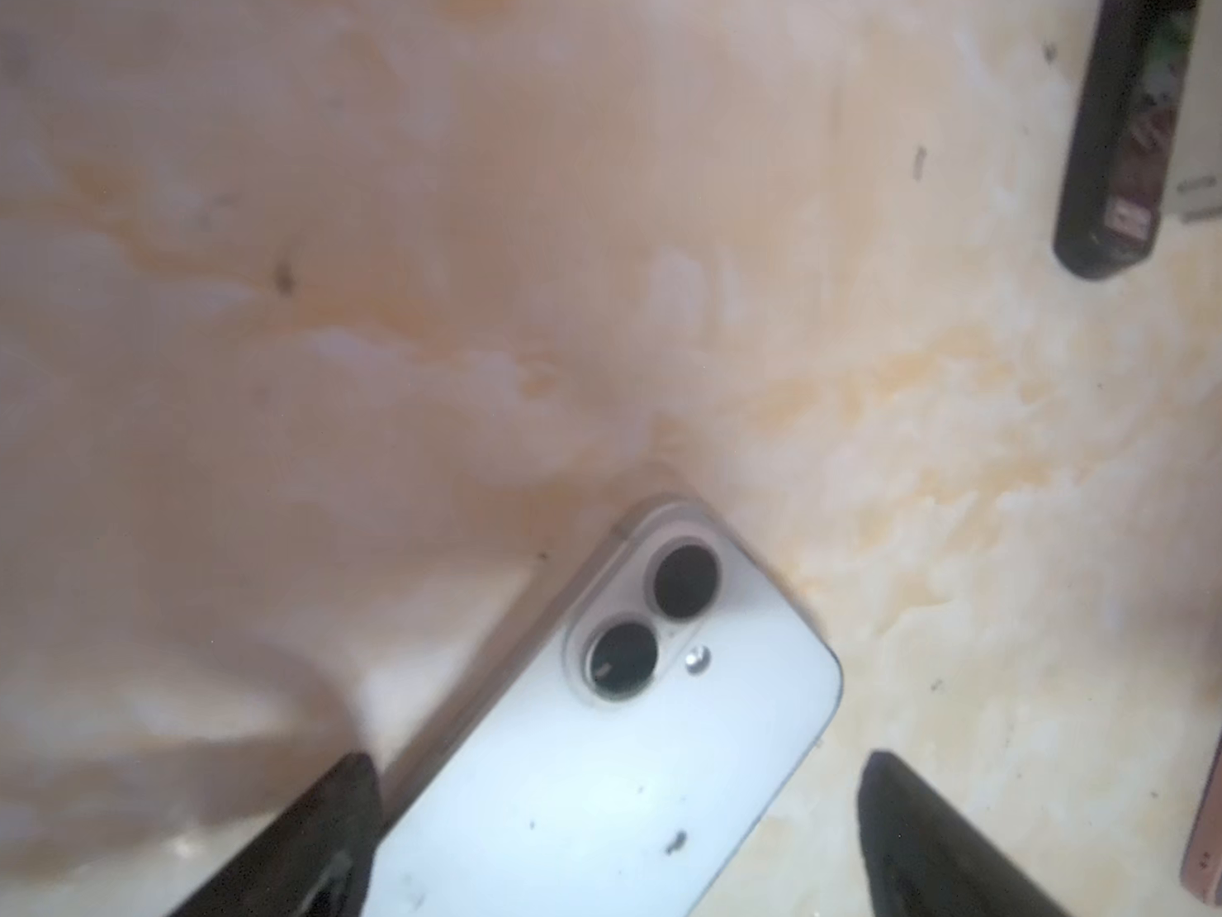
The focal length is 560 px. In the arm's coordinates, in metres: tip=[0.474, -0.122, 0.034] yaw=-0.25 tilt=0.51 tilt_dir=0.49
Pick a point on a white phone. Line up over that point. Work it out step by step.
White phone: pixel (551, 860)
Going straight down, the gripper lands at: (584, 740)
Offset right in the picture ≈ -0.006 m
Offset up in the picture ≈ -0.024 m
Picture right, in the arm's axes = (cos(yaw), sin(yaw)) = (cos(-0.25), sin(-0.25)) = (0.969, -0.247)
Picture up, in the arm's axes = (-sin(yaw), cos(yaw)) = (0.247, 0.969)
Move = offset right × picture right + offset up × picture up = -0.006 × (0.969, -0.247) + (-0.024) × (0.247, 0.969) = (-0.012, -0.022) m
Target = tip + move = (0.474, -0.122) + (-0.012, -0.022) = (0.462, -0.144) m
Distance to move = √((-0.012)² + (-0.022)²) = 0.025 m
Lined up to begin with (within 0.02 m)? 0.025 ≥ 0.02, so no
